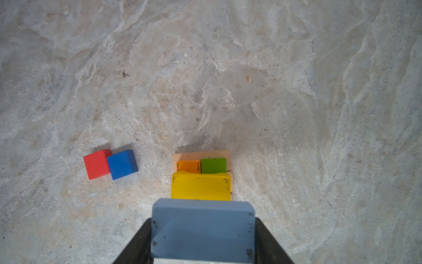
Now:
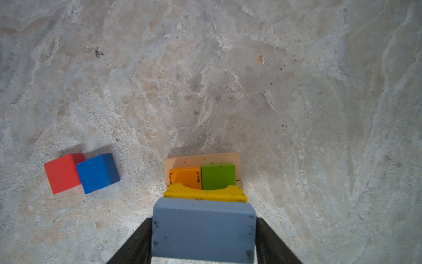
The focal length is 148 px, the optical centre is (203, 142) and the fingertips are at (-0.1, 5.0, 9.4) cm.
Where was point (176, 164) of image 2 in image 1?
[182, 158]
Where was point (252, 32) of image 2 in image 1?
[241, 58]
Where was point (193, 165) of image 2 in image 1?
[194, 158]
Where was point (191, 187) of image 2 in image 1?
[192, 173]
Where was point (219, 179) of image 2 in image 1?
[214, 169]
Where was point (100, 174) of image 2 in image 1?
[124, 166]
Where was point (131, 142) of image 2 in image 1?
[147, 142]
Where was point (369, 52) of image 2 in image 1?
[332, 73]
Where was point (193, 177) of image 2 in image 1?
[194, 166]
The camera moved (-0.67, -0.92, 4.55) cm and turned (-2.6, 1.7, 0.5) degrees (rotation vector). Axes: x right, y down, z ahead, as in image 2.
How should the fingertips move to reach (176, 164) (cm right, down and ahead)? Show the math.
Same point in image 1: (182, 158)
Lens distortion: small
Corrected for the turn = (182, 158) rotated by (2.6, -1.7, -0.5) degrees = (178, 151)
Shift in y = 151 − 164 = -13 px
Pixels from centre = 151 − 142 = 9 px
Depth = (focal length × move down − pixels from centre × move ahead) / shift = (148 × (-0.92) − 9 × 4.55) / (-13) = (-136.16 − 40.95) / (-13) = -177.11 / (-13) = 13.6 cm
Right of the camera = (x − centre x) × depth / focal length = (176 − 203) × 13.6 / 148 = -2.5 cm
Down from the camera = (y − centre y) × depth / focal length = (164 − 142) × 13.6 / 148 = 2.0 cm
From the fingertips = (right, down, depth) − fingertips = (-2.5, 2.0, 13.6) − (-0.1, 5.0, 9.4) = (-2.4, -3.0, 4.2) cm
If I closed now, would that point be between the fingertips? no
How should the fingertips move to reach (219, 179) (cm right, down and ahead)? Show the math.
Same point in image 1: (214, 169)
Lens distortion: small
Corrected for the turn = (214, 169) rotated by (2.6, -1.7, -0.5) degrees = (210, 162)
Shift in y = 162 − 179 = -17 px
Pixels from centre = 162 − 142 = 20 px
Depth = (focal length × move down − pixels from centre × move ahead) / shift = (148 × (-0.92) − 20 × 4.55) / (-17) = (-136.16 − 91) / (-17) = -227.16 / (-17) = 13.4 cm
Right of the camera ≈ 1.4 cm
Down from the camera ≈ 3.2 cm
From the fingertips = (right, down, depth) − fingertips = (1.4, 3.2, 13.4) − (-0.1, 5.0, 9.4) = (1.5, -1.8, 4.0) cm
If I closed now, would that point be between the fingertips? no
